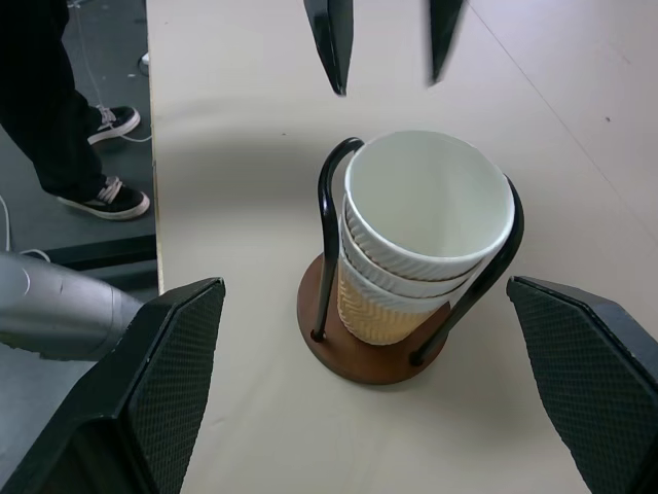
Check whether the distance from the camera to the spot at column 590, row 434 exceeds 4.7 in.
No.
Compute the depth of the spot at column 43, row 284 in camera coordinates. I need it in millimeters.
417 mm.
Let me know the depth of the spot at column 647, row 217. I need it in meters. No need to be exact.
0.35 m.
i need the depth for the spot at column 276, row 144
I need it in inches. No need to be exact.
14 in.
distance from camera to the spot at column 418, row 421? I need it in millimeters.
245 mm.
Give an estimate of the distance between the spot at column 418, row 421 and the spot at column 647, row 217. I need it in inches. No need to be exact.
11 in.
